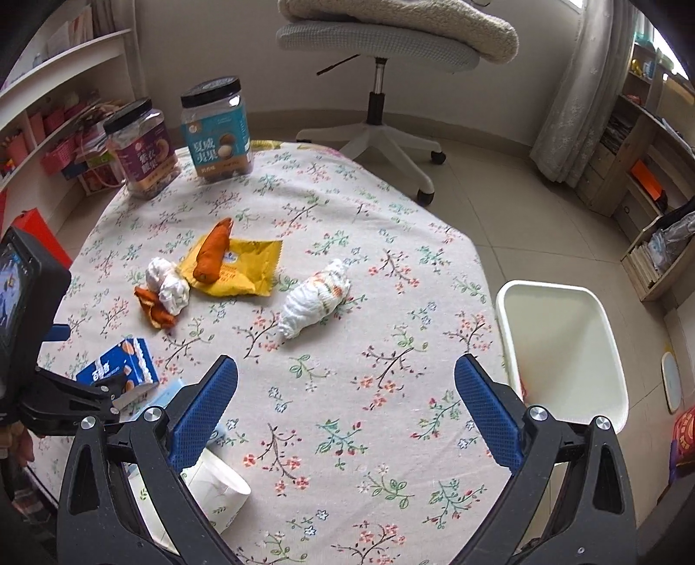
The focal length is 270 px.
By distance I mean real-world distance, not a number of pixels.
Query: Calculate the distance from the point at (139, 203) to the point at (538, 203).
Result: 51.0 in
Query: Calculate the distance from the point at (314, 462) to the point at (298, 200).
Result: 11.8 in
Query: Calculate the distance from the point at (325, 309) to the point at (454, 317).
Result: 5.1 in
Query: Between the point at (298, 200) and the point at (454, 317), which is further from where the shot was taken?
Result: the point at (298, 200)
Query: How far away from the viewer does the point at (538, 203) sit?
Result: 34.7 in
Query: How far off is the point at (247, 174) from whoever took this picture?
Result: 15.0 in
Query: what depth is the point at (314, 462) at
Result: 6.8 in
Query: hey which is further back, the point at (139, 203) or the point at (325, 309)
Result: the point at (139, 203)
